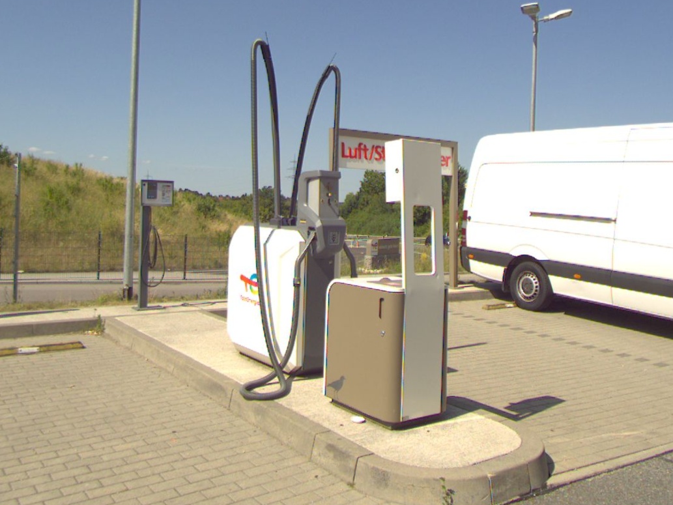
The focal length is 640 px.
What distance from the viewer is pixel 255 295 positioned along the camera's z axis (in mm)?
4915

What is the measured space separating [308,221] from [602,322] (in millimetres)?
5574

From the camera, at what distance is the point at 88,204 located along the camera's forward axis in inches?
1310

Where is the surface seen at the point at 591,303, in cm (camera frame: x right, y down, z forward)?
(388, 74, 1018)

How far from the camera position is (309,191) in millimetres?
4750

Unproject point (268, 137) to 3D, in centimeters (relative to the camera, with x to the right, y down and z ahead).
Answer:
(-55, -90, 513)

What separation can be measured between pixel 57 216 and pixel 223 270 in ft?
92.1

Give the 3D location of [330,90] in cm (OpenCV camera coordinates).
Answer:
(-6, -137, 557)

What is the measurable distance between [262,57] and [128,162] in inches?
145

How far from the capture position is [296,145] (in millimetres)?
5270

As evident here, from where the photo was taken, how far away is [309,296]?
4803 millimetres

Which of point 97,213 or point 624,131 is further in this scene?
point 97,213

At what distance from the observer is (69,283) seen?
51.7 ft

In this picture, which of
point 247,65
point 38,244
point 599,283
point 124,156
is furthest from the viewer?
point 38,244

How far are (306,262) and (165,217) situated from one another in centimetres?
3229

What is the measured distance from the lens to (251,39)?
15.9 feet

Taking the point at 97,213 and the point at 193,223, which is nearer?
the point at 97,213

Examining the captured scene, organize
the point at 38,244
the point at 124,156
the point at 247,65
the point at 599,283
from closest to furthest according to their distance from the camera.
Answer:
the point at 247,65
the point at 124,156
the point at 599,283
the point at 38,244

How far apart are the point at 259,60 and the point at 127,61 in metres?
3.66

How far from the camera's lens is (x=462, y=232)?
1080cm

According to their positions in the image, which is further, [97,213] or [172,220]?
[172,220]

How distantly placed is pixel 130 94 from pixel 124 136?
1.73ft

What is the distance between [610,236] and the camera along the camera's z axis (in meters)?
8.48
